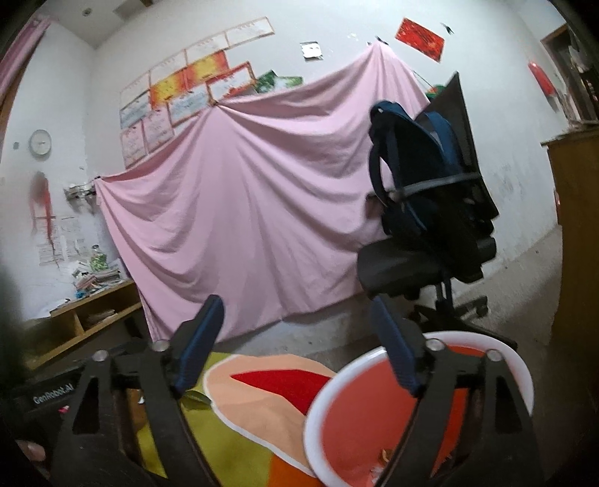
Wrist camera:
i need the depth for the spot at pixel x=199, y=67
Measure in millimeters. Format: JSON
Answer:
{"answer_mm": 1015}
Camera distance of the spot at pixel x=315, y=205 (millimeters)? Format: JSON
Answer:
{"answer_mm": 1035}
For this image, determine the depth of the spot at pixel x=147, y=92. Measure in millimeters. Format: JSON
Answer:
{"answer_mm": 1046}
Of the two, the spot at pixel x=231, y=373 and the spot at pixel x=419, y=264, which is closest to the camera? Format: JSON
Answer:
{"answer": "spot at pixel x=231, y=373"}
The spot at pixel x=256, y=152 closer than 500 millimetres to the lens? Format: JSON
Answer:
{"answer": false}
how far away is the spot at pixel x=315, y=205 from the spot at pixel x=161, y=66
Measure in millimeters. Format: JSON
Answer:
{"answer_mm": 1414}
